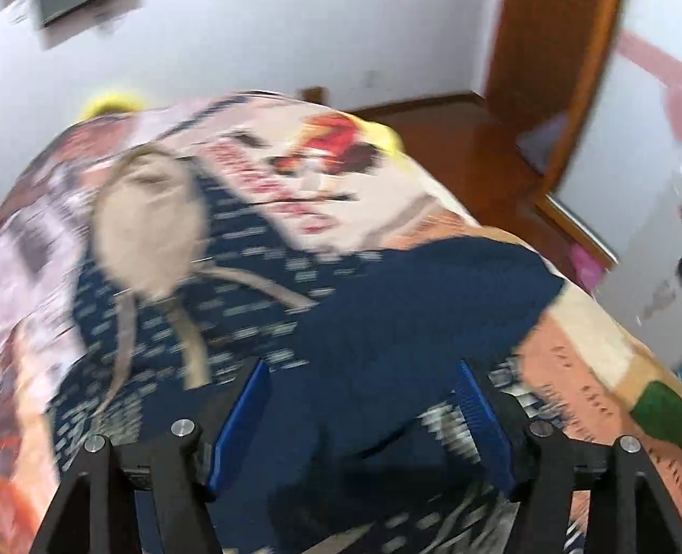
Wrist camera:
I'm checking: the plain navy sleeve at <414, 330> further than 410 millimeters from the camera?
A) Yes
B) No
B) No

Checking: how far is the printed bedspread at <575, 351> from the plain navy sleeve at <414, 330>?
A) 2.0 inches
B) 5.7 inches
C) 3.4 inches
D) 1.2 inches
B) 5.7 inches

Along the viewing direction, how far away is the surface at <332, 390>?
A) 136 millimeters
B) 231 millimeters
B) 231 millimeters

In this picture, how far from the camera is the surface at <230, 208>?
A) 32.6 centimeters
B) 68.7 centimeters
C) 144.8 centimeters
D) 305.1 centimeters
A) 32.6 centimeters

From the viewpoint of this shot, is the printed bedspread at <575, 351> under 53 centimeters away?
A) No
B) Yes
B) Yes

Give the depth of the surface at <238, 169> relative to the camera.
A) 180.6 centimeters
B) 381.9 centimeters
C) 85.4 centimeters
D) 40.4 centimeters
D) 40.4 centimeters

